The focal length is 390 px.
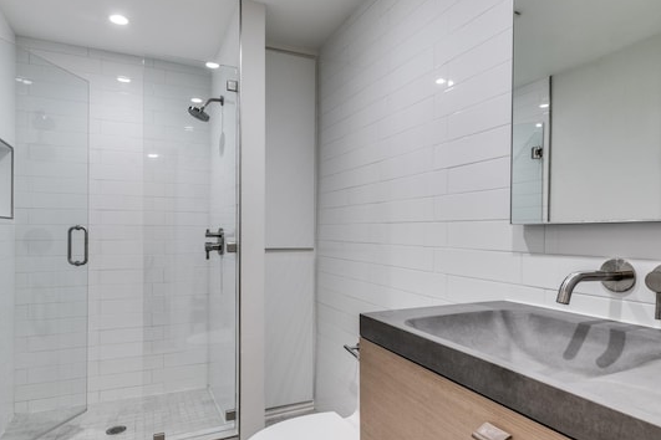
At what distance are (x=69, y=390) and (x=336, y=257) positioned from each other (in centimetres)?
171

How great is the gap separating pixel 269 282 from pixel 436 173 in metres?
1.40

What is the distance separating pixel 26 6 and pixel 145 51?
0.67 meters

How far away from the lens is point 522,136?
1.26 metres

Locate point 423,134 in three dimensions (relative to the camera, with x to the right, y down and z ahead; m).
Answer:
(0.39, -0.36, 1.70)

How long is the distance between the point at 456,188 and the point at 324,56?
1.62 m

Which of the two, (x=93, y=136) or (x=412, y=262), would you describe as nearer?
(x=412, y=262)

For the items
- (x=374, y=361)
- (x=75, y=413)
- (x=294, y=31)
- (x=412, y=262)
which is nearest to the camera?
(x=374, y=361)

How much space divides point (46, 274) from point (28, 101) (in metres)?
0.93

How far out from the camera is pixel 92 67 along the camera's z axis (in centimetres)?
233

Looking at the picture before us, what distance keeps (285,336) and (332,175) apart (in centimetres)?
112

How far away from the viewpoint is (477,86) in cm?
143

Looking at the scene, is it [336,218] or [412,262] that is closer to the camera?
[412,262]

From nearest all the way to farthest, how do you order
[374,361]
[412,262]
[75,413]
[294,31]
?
[374,361], [412,262], [75,413], [294,31]

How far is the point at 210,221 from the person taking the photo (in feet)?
7.56

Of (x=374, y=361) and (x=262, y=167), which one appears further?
(x=262, y=167)

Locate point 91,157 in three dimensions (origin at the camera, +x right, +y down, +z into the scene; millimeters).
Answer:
(-1410, -370, 2255)

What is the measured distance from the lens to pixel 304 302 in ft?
8.75

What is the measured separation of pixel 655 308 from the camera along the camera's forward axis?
92 centimetres

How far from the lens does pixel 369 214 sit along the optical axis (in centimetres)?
210

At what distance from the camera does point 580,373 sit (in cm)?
92

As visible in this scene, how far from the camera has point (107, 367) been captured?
229cm

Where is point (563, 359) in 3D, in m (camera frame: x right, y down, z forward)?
(0.57, 0.35, 0.98)
